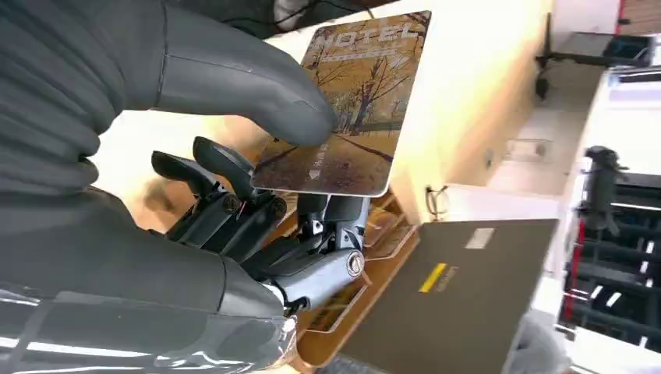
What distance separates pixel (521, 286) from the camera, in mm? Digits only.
444
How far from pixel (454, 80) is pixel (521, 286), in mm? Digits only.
502
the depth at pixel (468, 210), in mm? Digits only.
742
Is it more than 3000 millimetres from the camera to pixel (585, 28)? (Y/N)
N
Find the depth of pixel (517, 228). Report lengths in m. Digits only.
0.543
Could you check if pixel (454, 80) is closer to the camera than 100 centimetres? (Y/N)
Y
